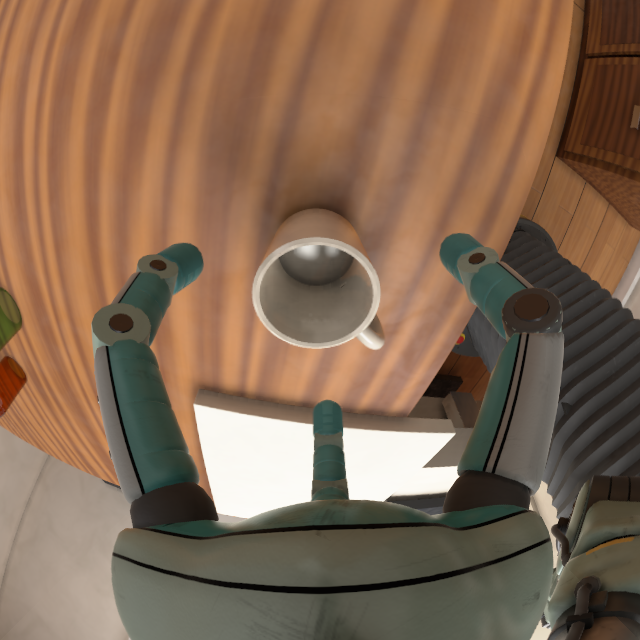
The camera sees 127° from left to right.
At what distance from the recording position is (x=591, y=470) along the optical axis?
254 millimetres

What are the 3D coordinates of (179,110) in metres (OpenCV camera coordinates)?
(-0.099, -0.148, 0.149)

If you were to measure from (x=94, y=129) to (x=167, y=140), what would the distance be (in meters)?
0.075

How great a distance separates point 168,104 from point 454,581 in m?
0.252

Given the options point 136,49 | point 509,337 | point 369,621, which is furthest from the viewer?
point 136,49

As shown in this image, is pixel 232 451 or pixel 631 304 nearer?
pixel 232 451

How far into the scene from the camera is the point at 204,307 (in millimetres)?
246

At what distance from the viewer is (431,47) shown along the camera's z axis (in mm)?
124

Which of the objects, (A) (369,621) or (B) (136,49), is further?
(B) (136,49)

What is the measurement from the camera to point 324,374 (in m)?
0.295

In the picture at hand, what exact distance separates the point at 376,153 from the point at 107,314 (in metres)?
0.186

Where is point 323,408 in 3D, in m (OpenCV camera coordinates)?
(0.002, 0.053, 0.167)

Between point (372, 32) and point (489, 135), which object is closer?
point (372, 32)

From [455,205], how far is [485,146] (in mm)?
55

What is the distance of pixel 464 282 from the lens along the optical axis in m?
0.095

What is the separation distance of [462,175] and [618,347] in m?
0.470

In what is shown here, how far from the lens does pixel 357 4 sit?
0.352ft

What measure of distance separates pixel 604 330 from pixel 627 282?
1.449 meters

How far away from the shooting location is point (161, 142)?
0.530 feet

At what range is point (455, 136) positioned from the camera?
6.42 inches

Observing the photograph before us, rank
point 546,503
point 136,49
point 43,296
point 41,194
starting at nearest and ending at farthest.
1. point 136,49
2. point 41,194
3. point 43,296
4. point 546,503

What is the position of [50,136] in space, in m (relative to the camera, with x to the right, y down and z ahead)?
(-0.240, -0.163, 0.137)

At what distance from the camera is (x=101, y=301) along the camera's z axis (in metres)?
0.238
